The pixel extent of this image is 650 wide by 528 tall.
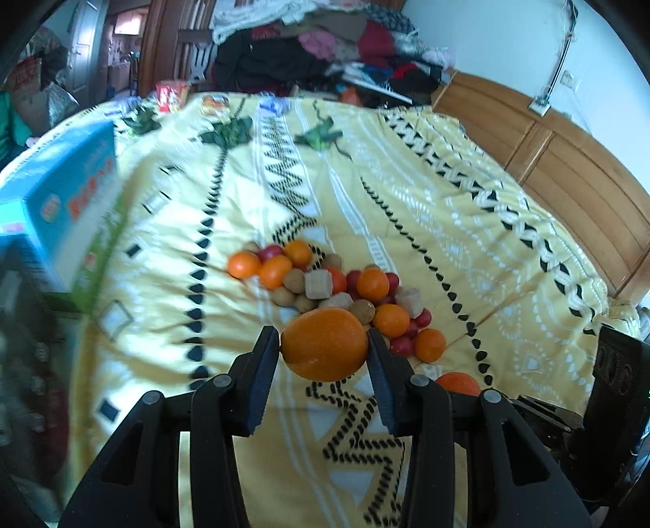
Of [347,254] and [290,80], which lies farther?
[290,80]

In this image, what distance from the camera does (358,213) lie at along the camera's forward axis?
1.374ft

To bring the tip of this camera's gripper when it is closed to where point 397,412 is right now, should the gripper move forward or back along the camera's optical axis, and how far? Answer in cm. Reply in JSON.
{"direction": "back", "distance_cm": 6.5}

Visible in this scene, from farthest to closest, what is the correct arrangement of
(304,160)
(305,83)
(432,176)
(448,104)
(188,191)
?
(305,83)
(448,104)
(432,176)
(304,160)
(188,191)

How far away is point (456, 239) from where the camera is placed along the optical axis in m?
0.444

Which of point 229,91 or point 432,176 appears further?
point 229,91

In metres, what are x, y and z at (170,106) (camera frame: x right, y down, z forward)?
(-0.524, -0.562, 0.592)

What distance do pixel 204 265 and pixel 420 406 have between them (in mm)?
260

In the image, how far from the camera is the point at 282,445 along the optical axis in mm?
158

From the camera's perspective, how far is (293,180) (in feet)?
1.489

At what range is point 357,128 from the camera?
33.13 inches

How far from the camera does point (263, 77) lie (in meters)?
1.019

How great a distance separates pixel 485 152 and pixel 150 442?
1156mm

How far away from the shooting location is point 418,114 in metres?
0.880

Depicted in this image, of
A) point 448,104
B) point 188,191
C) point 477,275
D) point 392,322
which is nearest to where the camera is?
point 392,322

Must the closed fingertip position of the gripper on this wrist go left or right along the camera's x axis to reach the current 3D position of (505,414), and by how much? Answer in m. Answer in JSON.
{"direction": "right", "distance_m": 0.055}

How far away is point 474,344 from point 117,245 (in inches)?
18.38

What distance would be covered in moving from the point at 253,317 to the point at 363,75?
1484mm

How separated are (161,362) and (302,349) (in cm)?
14.9

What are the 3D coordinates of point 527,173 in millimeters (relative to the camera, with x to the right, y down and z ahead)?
(814, -392, 696)

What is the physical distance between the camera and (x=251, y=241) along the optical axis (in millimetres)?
297

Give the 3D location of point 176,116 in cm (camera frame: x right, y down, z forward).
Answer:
(-46.7, -48.8, 57.7)

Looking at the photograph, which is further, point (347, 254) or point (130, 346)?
point (347, 254)

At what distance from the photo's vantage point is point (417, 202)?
50.5 centimetres

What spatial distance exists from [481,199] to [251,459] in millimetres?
691

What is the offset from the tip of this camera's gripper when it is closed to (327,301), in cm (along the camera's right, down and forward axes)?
(0.3, -0.4, 12.0)

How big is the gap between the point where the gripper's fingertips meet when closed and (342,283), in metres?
0.145
